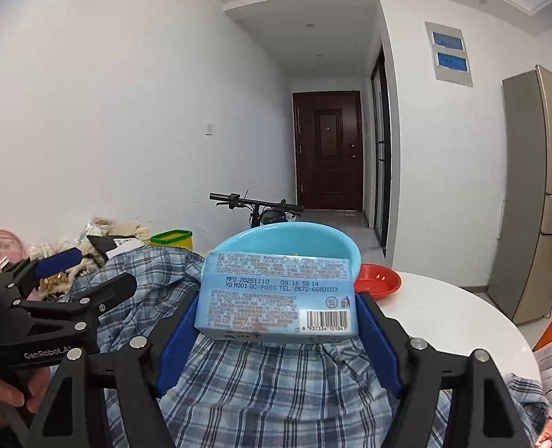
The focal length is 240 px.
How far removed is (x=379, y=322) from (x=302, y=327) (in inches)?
1.29

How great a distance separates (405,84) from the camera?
1290 millimetres

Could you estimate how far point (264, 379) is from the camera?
0.320 metres

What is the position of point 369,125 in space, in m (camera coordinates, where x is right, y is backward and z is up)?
(1.380, -3.183, 1.453)

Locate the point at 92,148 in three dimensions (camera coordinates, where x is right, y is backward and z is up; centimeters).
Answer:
(-68.8, -69.0, 28.9)

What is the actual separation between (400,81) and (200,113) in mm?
1366

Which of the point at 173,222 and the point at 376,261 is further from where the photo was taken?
the point at 376,261

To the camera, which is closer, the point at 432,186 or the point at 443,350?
the point at 443,350

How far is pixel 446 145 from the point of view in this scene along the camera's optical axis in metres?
1.319

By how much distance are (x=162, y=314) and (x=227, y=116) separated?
5.468 ft

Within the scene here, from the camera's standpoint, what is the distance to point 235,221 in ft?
6.563

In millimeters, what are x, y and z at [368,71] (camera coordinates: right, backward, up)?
(1280, -2699, 2129)

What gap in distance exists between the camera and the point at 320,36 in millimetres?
2125

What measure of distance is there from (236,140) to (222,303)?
200.5 cm

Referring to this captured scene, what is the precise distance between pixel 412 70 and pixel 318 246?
1.562 meters

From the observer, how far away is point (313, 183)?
172.87 inches

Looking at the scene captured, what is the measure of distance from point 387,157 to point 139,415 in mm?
2790

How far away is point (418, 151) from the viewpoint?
1399 millimetres

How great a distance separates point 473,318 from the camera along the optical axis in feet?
1.241

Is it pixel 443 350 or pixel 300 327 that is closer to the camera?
pixel 300 327

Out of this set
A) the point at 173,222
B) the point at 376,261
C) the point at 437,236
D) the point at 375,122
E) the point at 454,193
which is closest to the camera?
the point at 173,222

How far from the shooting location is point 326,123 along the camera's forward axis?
157.86 inches

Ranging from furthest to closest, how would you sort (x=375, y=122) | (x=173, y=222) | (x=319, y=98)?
(x=319, y=98)
(x=375, y=122)
(x=173, y=222)
